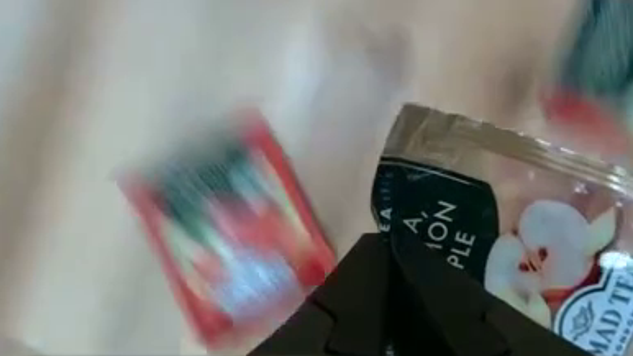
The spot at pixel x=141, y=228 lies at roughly 0.228 metres from the camera.
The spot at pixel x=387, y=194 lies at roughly 0.105 metres from the camera.
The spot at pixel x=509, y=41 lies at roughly 0.185 metres from the camera.
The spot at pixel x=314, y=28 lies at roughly 0.204 metres from the camera.
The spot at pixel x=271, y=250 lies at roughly 0.210 metres from the camera.
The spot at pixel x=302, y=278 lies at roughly 0.207 metres from the camera.
